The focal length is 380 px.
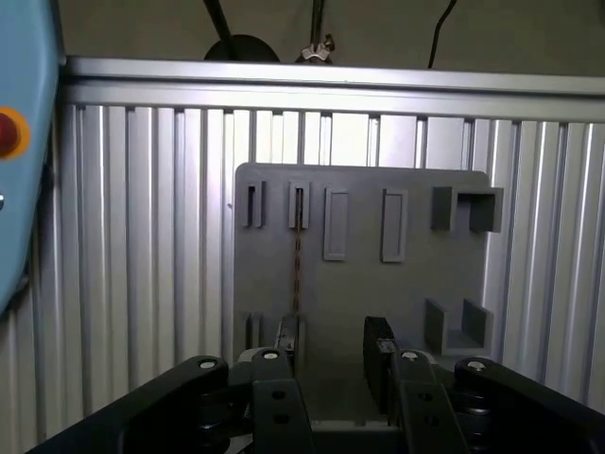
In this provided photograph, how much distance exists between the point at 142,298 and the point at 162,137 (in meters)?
0.135

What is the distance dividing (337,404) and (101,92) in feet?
1.064

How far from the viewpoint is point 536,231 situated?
31.4cm

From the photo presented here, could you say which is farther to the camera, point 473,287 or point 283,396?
point 473,287

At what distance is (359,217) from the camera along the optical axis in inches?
11.89

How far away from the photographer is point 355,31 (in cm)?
103.5

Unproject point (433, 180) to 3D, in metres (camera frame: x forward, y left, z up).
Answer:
(0.301, -0.105, 0.041)

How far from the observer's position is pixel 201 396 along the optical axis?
9.9cm

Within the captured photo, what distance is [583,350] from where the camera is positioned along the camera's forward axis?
1.060ft

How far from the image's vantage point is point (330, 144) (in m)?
0.305

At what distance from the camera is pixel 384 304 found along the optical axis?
31.0 cm

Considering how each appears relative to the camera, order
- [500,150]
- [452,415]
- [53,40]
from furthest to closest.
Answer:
1. [500,150]
2. [53,40]
3. [452,415]

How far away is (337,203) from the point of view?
295 millimetres

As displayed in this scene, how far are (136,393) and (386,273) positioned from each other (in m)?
0.244

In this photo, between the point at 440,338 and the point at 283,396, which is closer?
the point at 283,396

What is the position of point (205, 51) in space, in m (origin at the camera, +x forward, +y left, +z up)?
(1.035, 0.272, 0.500)

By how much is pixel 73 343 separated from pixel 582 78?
0.480 m

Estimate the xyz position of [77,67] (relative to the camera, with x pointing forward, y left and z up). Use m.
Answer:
(0.294, 0.179, 0.130)

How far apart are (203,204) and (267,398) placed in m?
0.241

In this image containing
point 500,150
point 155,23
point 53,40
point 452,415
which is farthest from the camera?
point 155,23

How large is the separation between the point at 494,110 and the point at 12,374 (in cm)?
46.4

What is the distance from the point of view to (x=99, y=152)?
0.302 m

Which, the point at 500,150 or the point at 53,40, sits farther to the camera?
the point at 500,150
